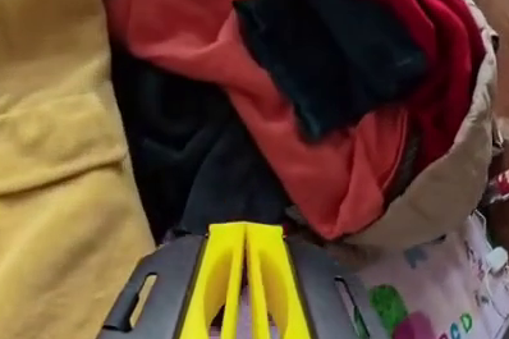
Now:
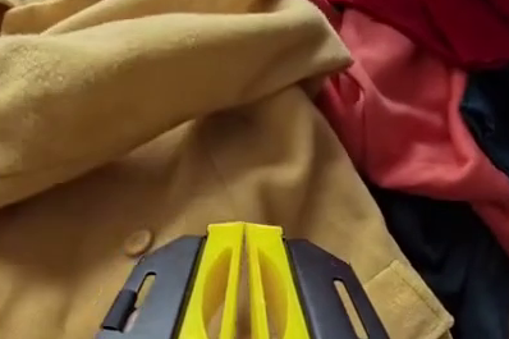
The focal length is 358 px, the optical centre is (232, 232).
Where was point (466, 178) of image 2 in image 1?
[207, 54]
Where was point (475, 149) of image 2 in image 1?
[230, 37]
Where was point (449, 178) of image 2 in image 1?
[191, 53]
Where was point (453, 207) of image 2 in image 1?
[201, 89]
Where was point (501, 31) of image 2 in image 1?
out of view
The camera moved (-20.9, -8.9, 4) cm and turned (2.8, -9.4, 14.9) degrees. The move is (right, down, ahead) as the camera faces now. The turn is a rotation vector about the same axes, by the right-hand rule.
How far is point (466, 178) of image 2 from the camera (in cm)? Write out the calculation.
Match in image 1: (207, 54)
Lens distortion: too large to triangulate
Depth ≈ 26.8 cm
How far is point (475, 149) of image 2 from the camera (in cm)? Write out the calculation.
Match in image 1: (230, 37)
Lens distortion: too large to triangulate
Depth ≈ 26.8 cm
